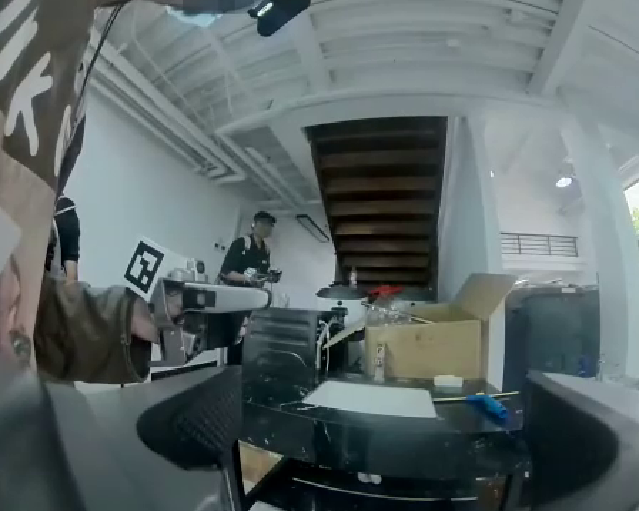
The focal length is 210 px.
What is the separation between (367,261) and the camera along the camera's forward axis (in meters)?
2.938

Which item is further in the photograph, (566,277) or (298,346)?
(566,277)

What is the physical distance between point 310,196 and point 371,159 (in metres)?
1.419

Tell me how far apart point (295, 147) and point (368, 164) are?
75.4 centimetres

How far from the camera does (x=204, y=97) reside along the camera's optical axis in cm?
177.9

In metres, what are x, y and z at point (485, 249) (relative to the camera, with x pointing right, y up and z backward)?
(1.005, 0.053, -1.064)

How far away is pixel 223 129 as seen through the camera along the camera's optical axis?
1852mm

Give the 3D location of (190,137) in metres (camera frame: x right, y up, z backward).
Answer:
(-1.283, 1.119, -1.896)

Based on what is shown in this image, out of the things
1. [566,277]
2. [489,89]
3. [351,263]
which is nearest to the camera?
[489,89]

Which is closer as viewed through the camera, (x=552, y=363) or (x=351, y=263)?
(x=552, y=363)

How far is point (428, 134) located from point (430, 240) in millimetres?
1267

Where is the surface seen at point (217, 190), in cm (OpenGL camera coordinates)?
(-134.1, 83.6, -275.5)

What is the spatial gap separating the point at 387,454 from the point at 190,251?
2.634 meters

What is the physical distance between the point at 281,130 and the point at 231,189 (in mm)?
1391

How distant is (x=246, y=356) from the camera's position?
135.0 cm

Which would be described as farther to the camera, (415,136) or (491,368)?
(415,136)

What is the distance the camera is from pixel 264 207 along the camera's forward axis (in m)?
3.589

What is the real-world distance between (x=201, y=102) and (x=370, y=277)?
2939mm

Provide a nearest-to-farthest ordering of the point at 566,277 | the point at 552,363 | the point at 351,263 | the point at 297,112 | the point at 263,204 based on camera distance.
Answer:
the point at 552,363
the point at 297,112
the point at 351,263
the point at 263,204
the point at 566,277

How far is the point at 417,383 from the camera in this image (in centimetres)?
78.4

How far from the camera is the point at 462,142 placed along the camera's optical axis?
1467 millimetres

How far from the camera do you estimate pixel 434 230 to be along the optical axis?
7.391 ft

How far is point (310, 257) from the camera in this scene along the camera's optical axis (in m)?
4.190
